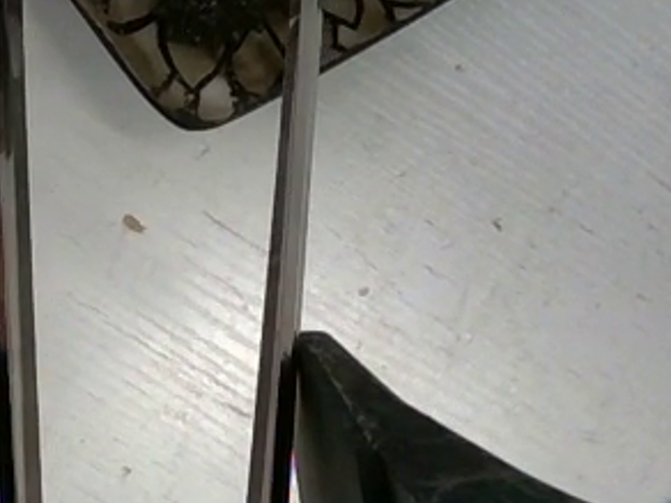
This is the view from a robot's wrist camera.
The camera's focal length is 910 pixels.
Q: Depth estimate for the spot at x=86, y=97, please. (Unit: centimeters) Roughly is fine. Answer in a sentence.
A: The spot at x=86, y=97 lies at roughly 25 cm from the camera.
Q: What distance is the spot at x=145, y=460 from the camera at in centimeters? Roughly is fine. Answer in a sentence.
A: The spot at x=145, y=460 appears at a camera distance of 28 cm.
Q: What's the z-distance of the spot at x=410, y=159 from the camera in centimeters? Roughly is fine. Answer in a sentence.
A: The distance from the camera to the spot at x=410, y=159 is 27 cm.
